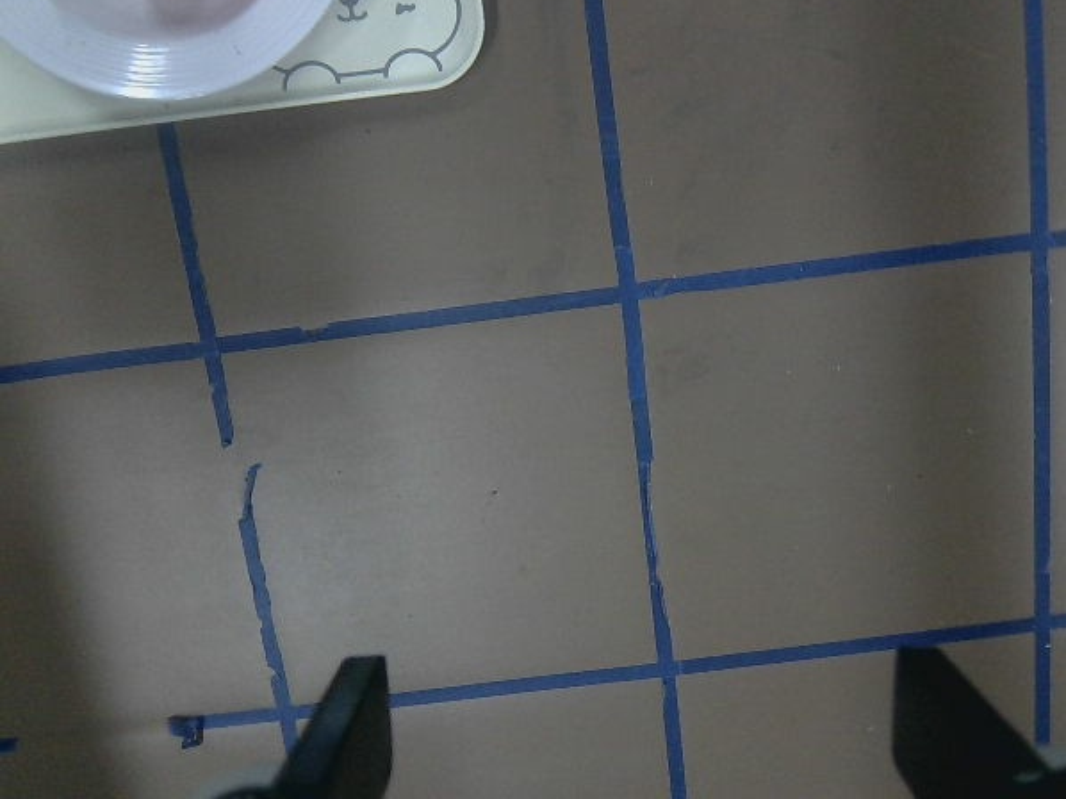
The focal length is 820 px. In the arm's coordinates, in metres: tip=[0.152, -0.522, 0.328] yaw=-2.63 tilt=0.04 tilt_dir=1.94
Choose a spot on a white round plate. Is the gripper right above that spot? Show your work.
White round plate: at (116, 32)
Going straight down, the gripper lands at: (599, 396)
Offset right in the picture: about -0.255 m
Offset up in the picture: about 0.205 m
Picture right, in the arm's axes = (cos(yaw), sin(yaw)) = (cos(-2.63), sin(-2.63)) = (-0.872, -0.490)
Picture up, in the arm's axes = (-sin(yaw), cos(yaw)) = (0.490, -0.872)
Move = offset right * picture right + offset up * picture up = -0.255 * (-0.872, -0.490) + 0.205 * (0.490, -0.872) = (0.323, -0.054) m
Goal = tip + move = (0.152, -0.522) + (0.323, -0.054) = (0.475, -0.576) m
Distance to move = sqrt(0.323^2 + (-0.054)^2) = 0.327 m
Lined up (within 0.02 m)? 0.327 >= 0.02, so no
